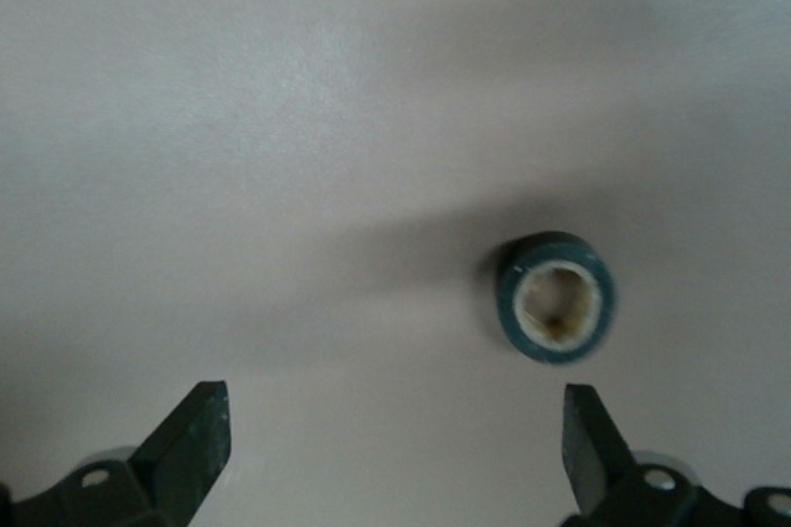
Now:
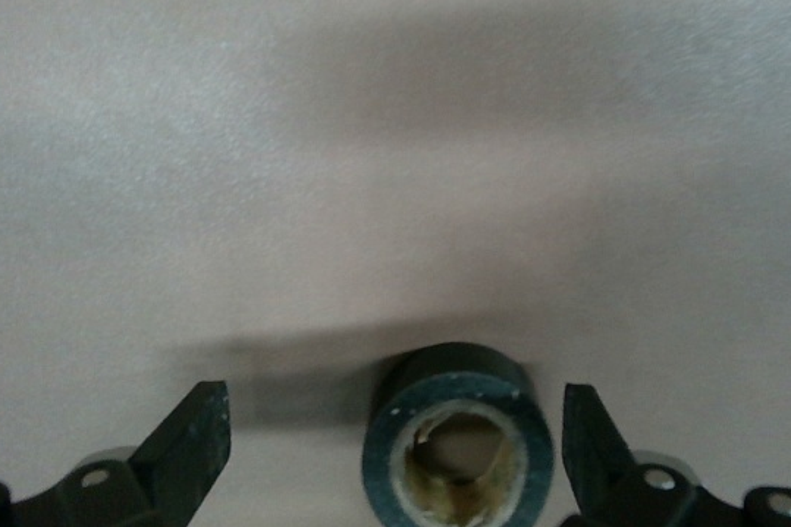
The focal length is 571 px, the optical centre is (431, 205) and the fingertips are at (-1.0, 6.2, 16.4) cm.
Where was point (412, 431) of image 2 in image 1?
[527, 281]
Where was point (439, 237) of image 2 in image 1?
[517, 147]
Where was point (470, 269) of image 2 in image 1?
[549, 170]
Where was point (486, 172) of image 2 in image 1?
[549, 103]
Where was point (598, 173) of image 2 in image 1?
[638, 100]
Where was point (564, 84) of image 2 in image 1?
[608, 34]
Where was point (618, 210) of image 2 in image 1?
[657, 127]
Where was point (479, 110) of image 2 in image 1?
[541, 58]
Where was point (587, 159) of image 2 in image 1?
[629, 90]
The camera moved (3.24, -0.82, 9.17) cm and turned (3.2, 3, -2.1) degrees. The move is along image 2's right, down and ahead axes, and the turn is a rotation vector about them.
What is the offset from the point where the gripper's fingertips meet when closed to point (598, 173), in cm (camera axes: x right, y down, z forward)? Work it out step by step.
Match in image 1: (638, 100)
Lens distortion: too large to triangulate
Depth ≈ 14.9 cm
Right of the camera = (x - centre x) × depth / focal length = (598 - 431) × 14.9 / 571 = 4.4 cm
Down from the camera = (y - centre y) × depth / focal length = (173 - 205) × 14.9 / 571 = -0.8 cm
From the fingertips = (right, down, depth) - fingertips = (4.4, -0.8, 14.9) - (-1.0, 6.2, 16.4) = (5.4, -7.0, -1.5) cm
Would the fingertips close on that exact spot? no
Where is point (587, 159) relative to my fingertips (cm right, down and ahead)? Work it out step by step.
Match in image 1: (629, 90)
Lens distortion: too large to triangulate
Depth ≈ 14.8 cm
Right of the camera = (x - centre x) × depth / focal length = (587 - 431) × 14.8 / 571 = 4.0 cm
Down from the camera = (y - centre y) × depth / focal length = (159 - 205) × 14.8 / 571 = -1.2 cm
From the fingertips = (right, down, depth) - fingertips = (4.0, -1.2, 14.8) - (-1.0, 6.2, 16.4) = (5.0, -7.4, -1.6) cm
Would the fingertips close on that exact spot? no
